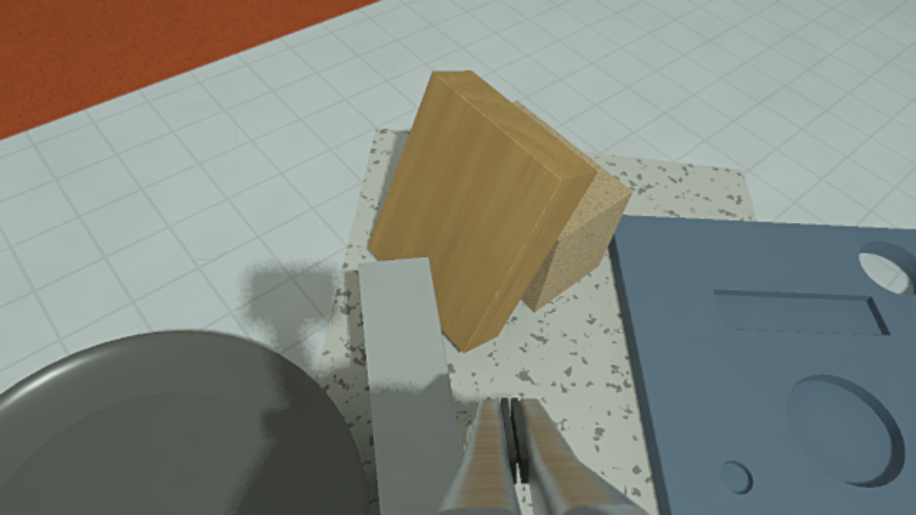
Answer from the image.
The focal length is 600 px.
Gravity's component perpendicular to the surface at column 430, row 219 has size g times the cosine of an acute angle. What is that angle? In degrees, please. 68
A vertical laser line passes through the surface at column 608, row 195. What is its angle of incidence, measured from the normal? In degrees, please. 1
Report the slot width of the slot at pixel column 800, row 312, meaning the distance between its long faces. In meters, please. 0.024
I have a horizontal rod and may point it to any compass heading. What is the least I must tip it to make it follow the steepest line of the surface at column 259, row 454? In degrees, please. 0
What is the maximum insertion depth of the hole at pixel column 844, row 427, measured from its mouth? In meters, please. 0.007
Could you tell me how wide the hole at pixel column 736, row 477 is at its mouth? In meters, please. 0.014
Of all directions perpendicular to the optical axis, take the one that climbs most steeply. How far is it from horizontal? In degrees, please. 37
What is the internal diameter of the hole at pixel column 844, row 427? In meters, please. 0.053
